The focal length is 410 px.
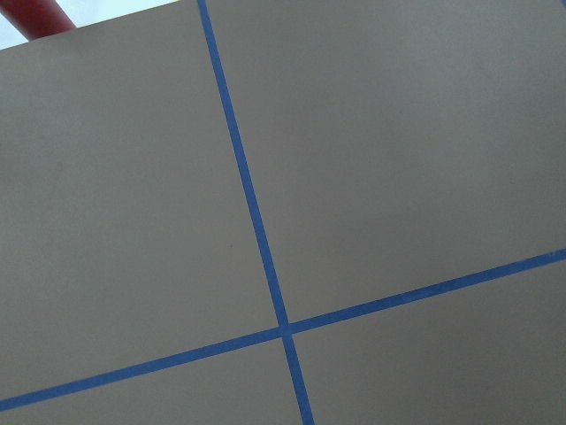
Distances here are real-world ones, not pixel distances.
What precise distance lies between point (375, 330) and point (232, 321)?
13.7 centimetres

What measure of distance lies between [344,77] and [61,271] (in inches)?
14.06

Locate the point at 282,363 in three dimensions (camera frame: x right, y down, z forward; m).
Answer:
(-0.001, 0.140, 0.387)

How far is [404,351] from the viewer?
38.5cm

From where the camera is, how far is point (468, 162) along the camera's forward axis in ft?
1.38

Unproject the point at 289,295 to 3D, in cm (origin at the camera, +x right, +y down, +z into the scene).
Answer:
(0.6, 7.8, 40.0)

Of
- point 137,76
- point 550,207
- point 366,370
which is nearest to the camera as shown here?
point 366,370

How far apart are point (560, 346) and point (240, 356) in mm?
298

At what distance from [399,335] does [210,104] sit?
0.30 metres

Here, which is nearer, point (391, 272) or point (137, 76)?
point (391, 272)

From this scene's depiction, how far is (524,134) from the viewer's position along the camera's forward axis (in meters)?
0.43

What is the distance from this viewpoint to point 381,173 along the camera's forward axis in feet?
1.39

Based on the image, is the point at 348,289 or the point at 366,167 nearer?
the point at 348,289

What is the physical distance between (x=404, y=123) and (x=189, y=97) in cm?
23.2

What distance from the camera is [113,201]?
1.402 ft

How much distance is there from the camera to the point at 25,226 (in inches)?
16.74

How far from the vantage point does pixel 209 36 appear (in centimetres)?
46.4

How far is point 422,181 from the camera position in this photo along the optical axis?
0.42 meters

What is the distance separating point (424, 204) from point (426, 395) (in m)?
0.18

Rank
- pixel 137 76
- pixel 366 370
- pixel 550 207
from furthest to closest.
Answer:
pixel 137 76 > pixel 550 207 > pixel 366 370

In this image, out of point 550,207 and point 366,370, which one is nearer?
point 366,370

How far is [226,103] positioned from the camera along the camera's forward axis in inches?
17.57

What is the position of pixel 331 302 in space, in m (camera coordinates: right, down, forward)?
(0.046, 0.084, 0.397)
